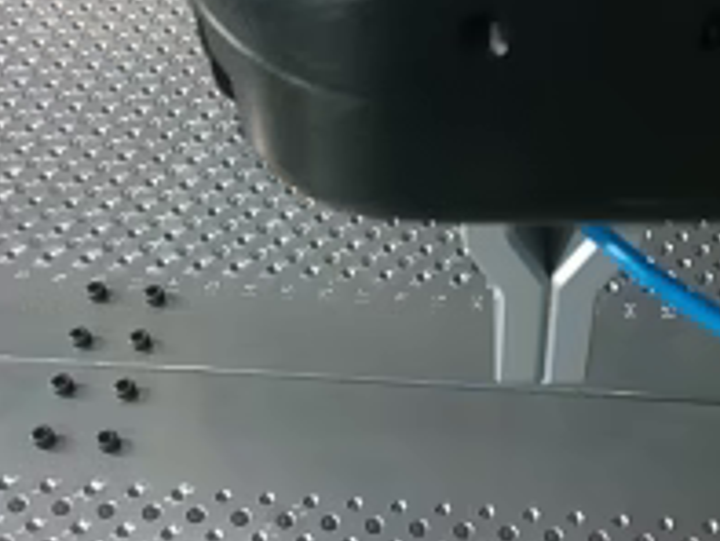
### Measure pixel [370, 308] to pixel [637, 338], straight line. (in cm) Round it.
14 cm

### For this image, determine the depth of pixel [100, 129]. (in cm) Round it.
68 cm

### Checking: how far is pixel [305, 491] from pixel [100, 129]? (in cm) Round it.
28 cm

### Camera-to-pixel [370, 272] range? (in cm) Round it.
59 cm

### Pixel [232, 286] or pixel [305, 491], which one's closer?
Pixel [305, 491]

### Less than 100 cm between the lens and pixel [370, 308]? (Y/N)
Y

